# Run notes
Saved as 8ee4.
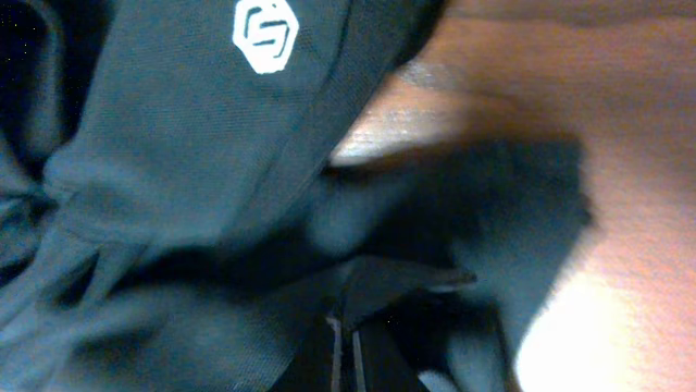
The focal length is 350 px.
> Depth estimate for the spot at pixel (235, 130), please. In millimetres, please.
109 mm
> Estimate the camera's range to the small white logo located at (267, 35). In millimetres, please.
95 mm
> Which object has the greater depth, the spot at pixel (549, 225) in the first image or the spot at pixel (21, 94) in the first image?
the spot at pixel (21, 94) in the first image
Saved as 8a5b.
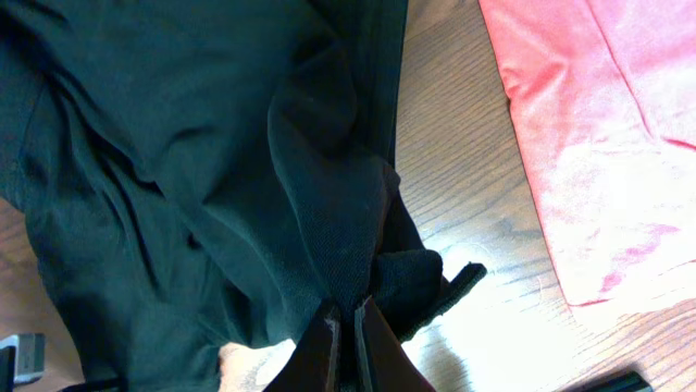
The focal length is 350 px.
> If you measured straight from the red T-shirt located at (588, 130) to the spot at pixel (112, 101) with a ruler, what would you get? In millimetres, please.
422 mm
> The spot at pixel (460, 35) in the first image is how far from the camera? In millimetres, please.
102 mm
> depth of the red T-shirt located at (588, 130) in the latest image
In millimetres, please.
297 mm
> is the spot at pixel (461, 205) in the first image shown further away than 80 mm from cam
yes
